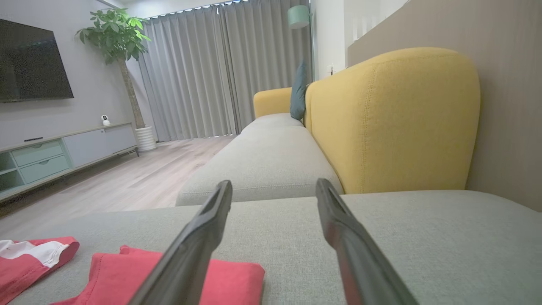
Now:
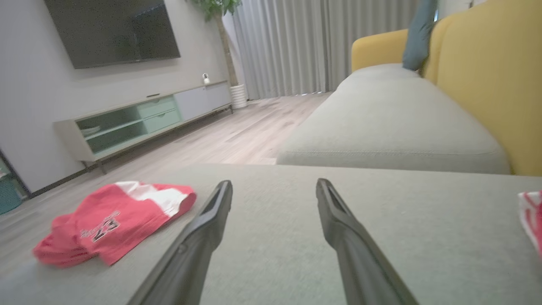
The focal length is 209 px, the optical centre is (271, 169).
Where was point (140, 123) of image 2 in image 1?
[14, 173]
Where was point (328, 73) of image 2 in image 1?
[237, 118]
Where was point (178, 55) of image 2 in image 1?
[70, 95]
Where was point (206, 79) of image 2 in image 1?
[106, 121]
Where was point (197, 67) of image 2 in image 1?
[95, 108]
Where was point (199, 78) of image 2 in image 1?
[97, 120]
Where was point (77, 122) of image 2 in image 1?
out of view
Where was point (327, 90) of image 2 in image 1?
[237, 133]
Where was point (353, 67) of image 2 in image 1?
[256, 115]
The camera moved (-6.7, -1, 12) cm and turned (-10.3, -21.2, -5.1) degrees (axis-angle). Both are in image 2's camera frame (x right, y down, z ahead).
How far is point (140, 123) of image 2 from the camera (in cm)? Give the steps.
Same point in image 1: (14, 173)
Lens distortion: too large to triangulate
Estimated depth ≈ 207.2 cm
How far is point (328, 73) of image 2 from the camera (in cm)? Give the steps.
Same point in image 1: (237, 118)
Lens distortion: small
With the camera's turn undone = (237, 118) rotated by (10.3, 21.2, 5.1) degrees = (323, 75)
Disparity in x = 323 − 328 = -5 px, too small to triangulate
Estimated depth ≈ 340.9 cm
